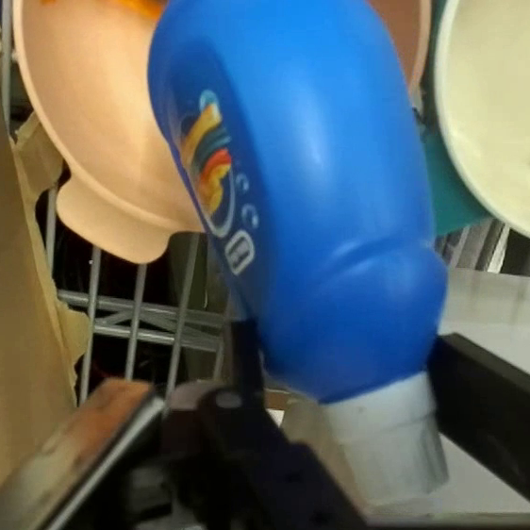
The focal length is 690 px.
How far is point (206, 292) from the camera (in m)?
0.309
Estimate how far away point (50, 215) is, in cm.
28.7
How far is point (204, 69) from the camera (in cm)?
15.3
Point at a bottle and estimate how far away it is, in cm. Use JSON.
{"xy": [306, 162], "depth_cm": 14.4}
